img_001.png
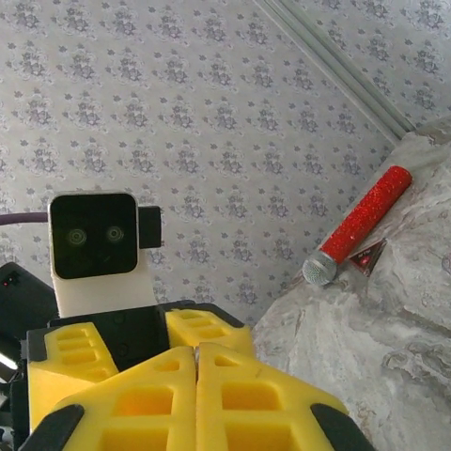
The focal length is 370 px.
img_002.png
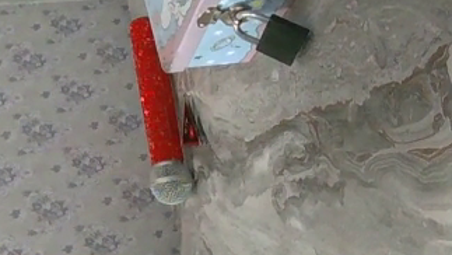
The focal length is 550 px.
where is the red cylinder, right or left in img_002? Left
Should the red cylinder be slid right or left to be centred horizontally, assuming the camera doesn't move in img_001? Left
